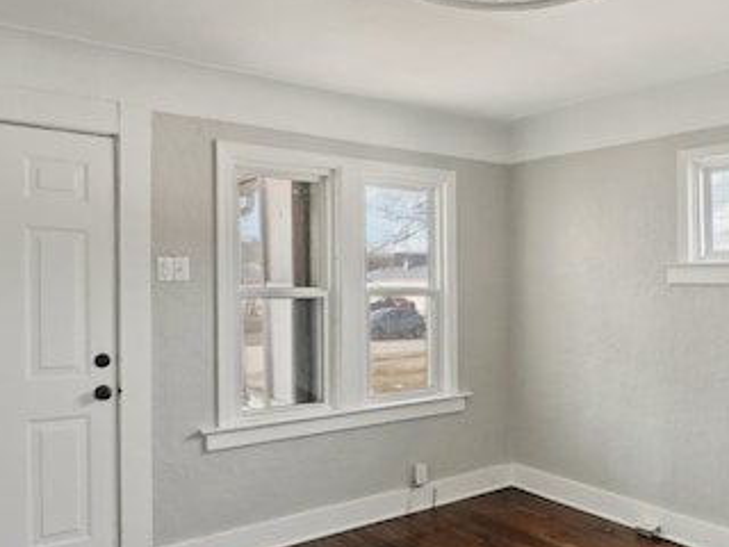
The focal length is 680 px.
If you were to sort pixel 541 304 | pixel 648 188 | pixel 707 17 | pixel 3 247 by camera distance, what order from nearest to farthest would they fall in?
pixel 707 17, pixel 3 247, pixel 648 188, pixel 541 304

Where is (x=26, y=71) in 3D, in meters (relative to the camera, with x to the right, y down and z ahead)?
(-1.39, -0.84, 3.10)

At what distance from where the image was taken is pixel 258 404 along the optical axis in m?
3.76

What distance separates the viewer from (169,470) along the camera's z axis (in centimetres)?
339

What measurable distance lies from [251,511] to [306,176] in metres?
1.81

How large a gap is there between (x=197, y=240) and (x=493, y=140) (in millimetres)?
2079

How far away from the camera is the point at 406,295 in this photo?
426 centimetres

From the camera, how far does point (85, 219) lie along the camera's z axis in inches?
127

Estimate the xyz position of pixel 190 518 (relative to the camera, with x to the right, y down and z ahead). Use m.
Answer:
(-0.83, 1.20, 3.44)

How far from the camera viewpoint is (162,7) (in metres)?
2.73

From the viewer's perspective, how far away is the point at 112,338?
10.8ft

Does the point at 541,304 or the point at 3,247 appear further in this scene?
the point at 541,304

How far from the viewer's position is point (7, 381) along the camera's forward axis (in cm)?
306

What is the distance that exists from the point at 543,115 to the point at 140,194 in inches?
95.5

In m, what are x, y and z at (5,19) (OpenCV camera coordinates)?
(-1.39, -1.00, 2.93)

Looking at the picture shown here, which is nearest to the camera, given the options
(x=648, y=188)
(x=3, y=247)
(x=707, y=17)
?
(x=707, y=17)

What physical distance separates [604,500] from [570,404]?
1.96 ft

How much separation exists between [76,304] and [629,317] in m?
2.82

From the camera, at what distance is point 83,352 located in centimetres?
322

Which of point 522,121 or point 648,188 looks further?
point 522,121

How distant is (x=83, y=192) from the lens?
323 centimetres

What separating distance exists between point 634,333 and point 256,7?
2563 millimetres

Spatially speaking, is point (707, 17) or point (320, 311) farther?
point (320, 311)
